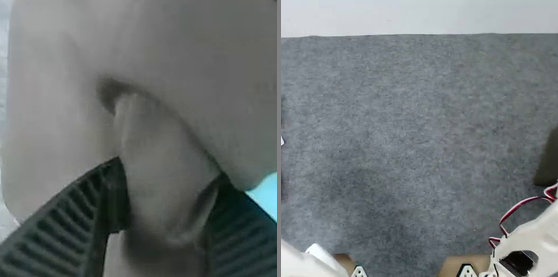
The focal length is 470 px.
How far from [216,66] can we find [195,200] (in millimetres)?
34

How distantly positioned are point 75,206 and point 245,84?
0.05 metres

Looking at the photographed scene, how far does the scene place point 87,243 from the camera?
0.10 metres

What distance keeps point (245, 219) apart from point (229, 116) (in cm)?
2.5

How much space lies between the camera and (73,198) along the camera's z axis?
11.4cm

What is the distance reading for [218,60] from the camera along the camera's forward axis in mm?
115

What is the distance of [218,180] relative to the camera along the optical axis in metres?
0.12

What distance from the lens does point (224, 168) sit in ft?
0.39

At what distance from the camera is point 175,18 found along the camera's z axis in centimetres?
11.7

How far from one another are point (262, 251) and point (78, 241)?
38 millimetres

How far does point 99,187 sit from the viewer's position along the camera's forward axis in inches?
4.75

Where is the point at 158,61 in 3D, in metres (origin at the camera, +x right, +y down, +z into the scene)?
(0.005, -0.019, 0.119)

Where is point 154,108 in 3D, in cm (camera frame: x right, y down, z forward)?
(0.4, -0.8, 12.3)

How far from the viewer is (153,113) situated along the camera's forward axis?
0.12m

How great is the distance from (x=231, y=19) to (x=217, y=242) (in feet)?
0.17

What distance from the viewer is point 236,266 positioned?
0.309ft

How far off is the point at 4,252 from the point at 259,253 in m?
0.05

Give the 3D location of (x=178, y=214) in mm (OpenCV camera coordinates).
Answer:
(10, 19, 120)
